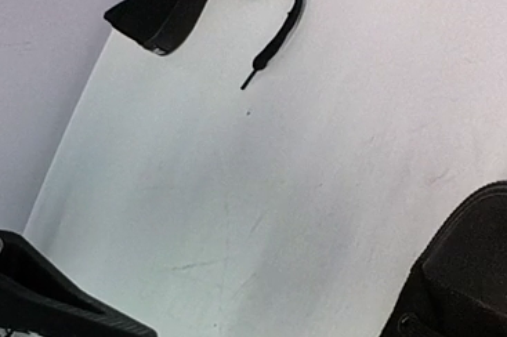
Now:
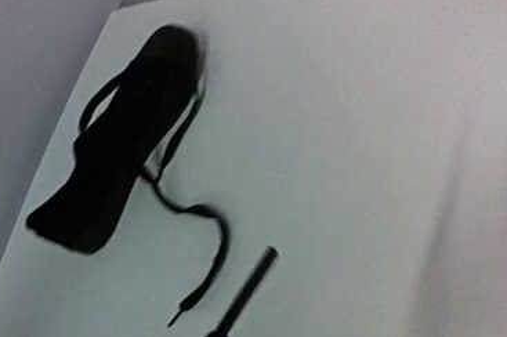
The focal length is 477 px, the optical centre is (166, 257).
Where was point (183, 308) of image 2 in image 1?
[256, 68]
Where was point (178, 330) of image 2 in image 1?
[252, 91]
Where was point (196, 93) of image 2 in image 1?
out of view
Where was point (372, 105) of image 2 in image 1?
out of view
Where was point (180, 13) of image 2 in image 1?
out of view
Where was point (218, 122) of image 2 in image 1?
out of view
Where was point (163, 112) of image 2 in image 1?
out of view
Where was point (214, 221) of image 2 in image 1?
out of view
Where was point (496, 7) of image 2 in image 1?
out of view
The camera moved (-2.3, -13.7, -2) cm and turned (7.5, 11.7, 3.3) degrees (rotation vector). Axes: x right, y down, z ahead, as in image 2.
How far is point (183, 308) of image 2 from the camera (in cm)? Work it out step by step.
Same point in image 1: (256, 68)
Lens distortion: too large to triangulate
Depth by eye ≈ 37.2 cm
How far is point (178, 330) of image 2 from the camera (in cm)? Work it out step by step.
Same point in image 1: (252, 91)
Lens distortion: too large to triangulate
Depth by eye ≈ 37.1 cm
